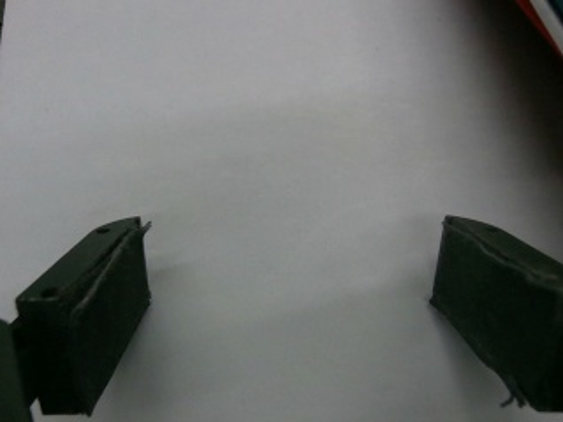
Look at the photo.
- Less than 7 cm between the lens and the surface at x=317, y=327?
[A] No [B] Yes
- [A]
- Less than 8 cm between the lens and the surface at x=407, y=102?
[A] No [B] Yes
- [A]
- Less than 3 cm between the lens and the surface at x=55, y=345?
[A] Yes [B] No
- [B]
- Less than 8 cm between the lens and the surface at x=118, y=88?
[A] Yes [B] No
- [B]
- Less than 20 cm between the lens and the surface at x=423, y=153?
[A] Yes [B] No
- [A]
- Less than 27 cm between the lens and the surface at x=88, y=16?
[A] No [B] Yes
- [B]
